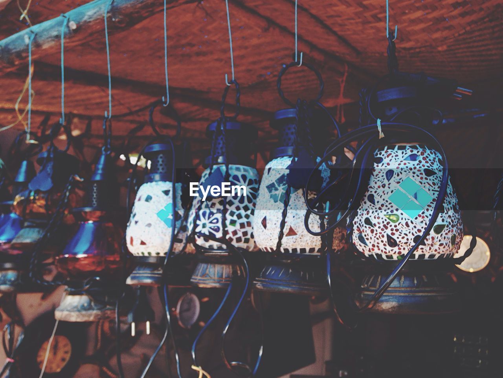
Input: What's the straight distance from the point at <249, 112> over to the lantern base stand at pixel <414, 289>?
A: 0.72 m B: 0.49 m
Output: A
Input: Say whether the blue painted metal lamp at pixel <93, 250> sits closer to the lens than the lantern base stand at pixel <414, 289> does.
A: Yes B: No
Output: B
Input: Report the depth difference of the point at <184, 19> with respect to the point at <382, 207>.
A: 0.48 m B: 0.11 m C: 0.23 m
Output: C
